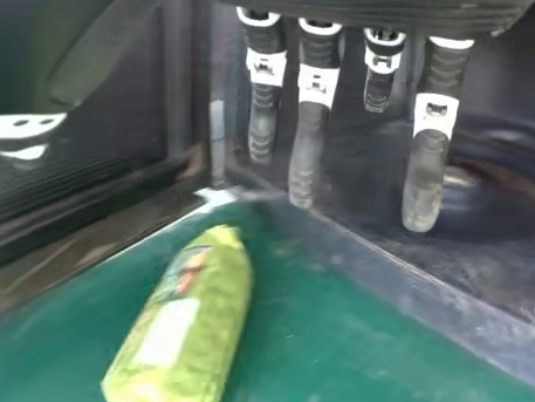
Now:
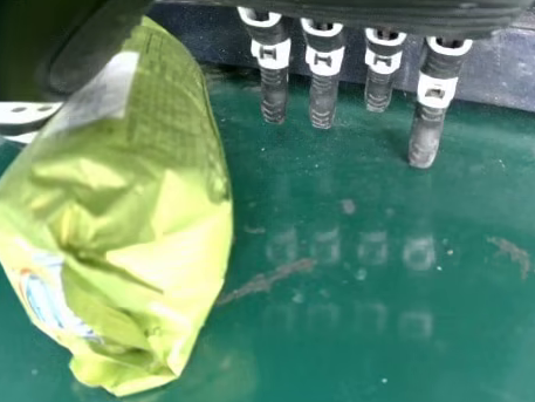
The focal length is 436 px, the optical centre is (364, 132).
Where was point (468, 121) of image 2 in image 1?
[431, 354]
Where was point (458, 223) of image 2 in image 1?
out of view
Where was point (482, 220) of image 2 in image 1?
out of view
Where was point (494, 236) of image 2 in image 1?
out of view
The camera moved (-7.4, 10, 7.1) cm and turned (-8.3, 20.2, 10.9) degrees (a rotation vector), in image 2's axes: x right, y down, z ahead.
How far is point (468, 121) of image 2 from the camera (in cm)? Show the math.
Match in image 1: (431, 354)
Lens distortion: too large to triangulate
Estimated depth ≈ 19.0 cm
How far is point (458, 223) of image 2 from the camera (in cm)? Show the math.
Match in image 1: out of view, so can't triangulate
Estimated depth ≈ 14.0 cm
